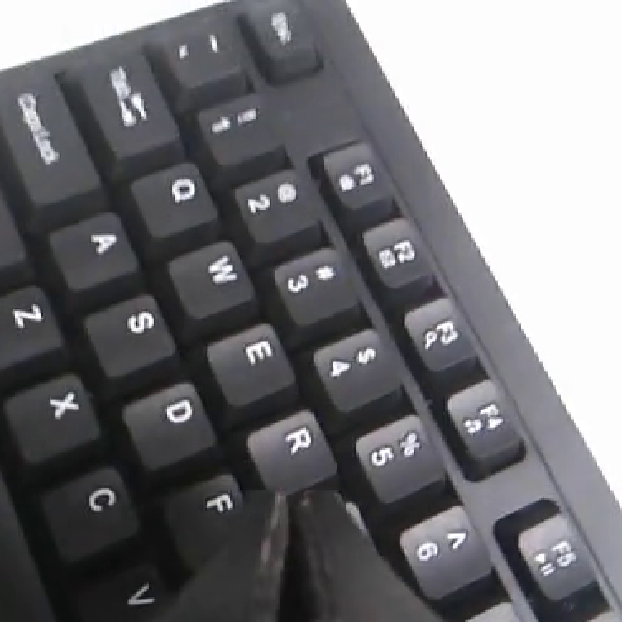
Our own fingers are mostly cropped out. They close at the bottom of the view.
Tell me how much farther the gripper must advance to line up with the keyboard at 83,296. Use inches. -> 2.2in.
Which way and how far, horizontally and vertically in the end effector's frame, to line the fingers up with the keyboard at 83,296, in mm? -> You'd move 39mm to the left and 30mm up.
